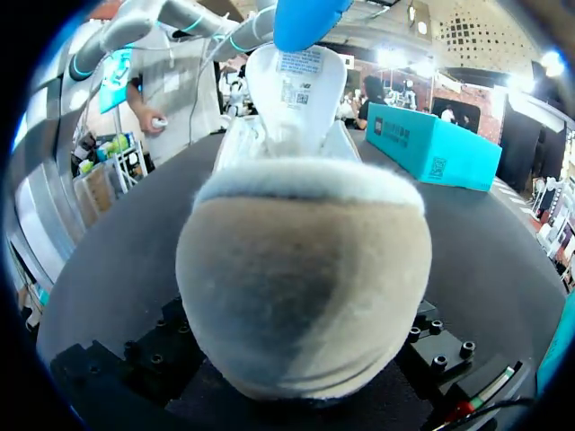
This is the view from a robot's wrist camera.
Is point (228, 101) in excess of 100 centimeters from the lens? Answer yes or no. Yes.
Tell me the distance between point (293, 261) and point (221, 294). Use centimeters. Approx. 2.0 centimeters.
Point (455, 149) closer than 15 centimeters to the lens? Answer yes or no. No.
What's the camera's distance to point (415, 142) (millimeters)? Approx. 323 millimeters.
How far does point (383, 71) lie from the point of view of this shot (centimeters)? Approx. 331.4 centimeters.
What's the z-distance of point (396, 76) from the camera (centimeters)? Approx. 322.1 centimeters.
